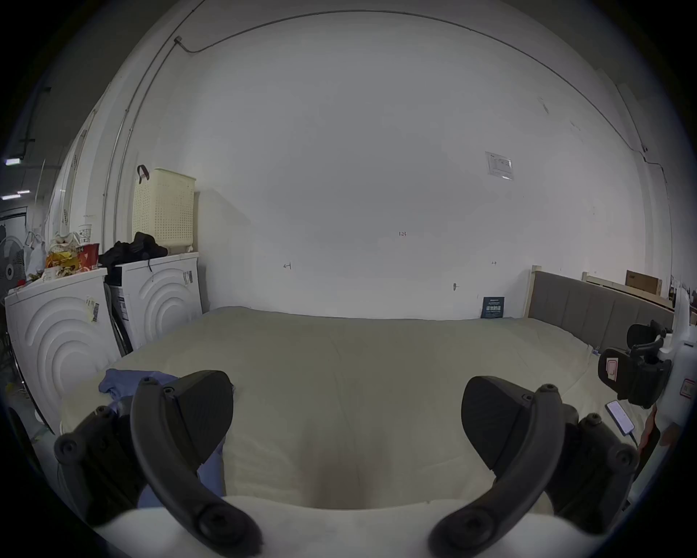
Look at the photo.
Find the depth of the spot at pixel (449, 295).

111.3cm

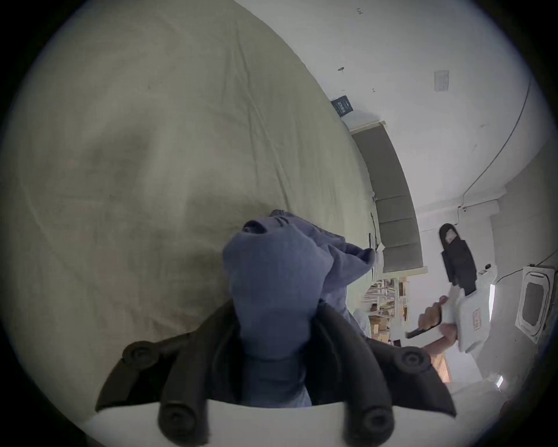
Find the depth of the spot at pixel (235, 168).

12.7cm

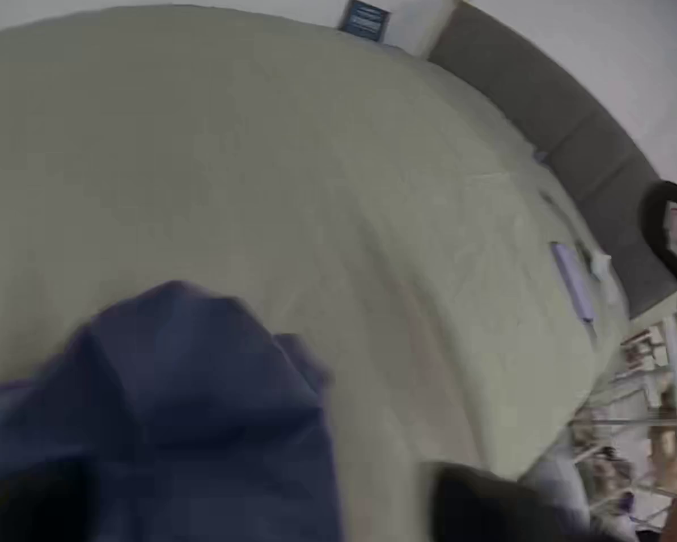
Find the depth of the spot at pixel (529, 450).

27.2cm

